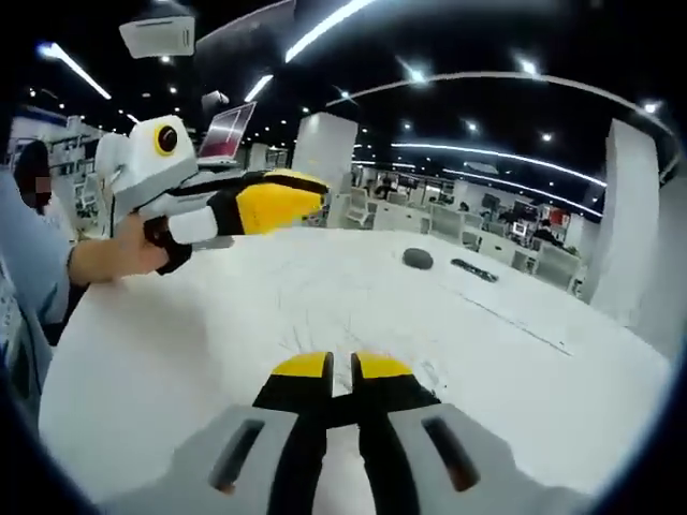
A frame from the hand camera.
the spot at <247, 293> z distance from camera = 0.26 m.
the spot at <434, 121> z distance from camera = 3.59 m.
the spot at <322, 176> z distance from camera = 4.38 m.
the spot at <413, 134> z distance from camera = 4.49 m.
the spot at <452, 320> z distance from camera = 0.29 m.
